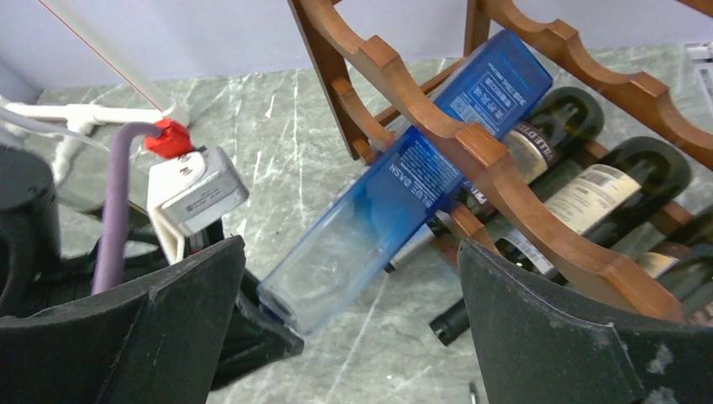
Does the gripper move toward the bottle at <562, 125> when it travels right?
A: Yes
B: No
A: Yes
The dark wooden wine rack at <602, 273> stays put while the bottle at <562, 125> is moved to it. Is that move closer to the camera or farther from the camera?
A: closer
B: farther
A: closer
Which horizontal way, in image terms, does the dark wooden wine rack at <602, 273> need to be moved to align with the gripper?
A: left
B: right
A: left
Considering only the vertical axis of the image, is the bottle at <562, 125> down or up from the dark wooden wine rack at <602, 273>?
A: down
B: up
B: up
